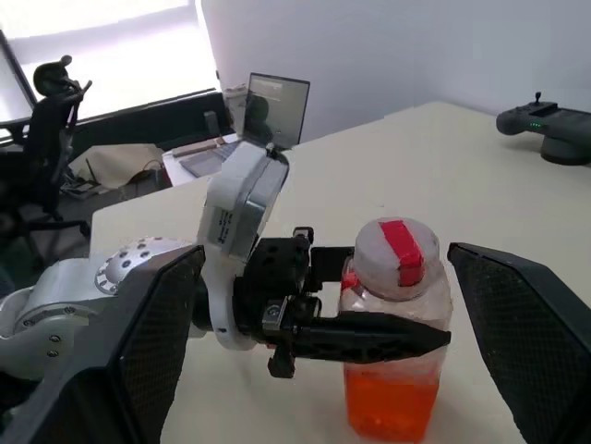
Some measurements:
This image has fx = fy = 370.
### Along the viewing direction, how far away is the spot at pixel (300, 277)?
0.187 meters.

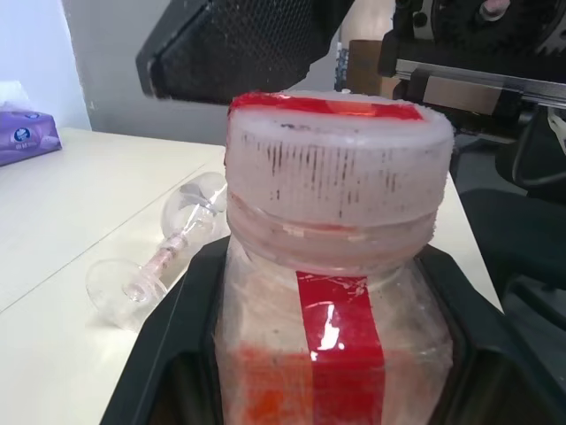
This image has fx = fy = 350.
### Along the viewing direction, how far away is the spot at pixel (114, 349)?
0.239 meters.

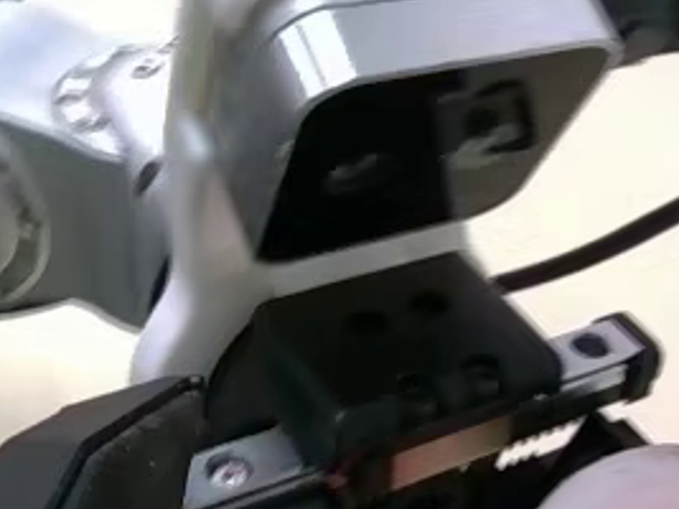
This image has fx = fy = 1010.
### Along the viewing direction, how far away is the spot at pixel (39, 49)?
0.221 meters.

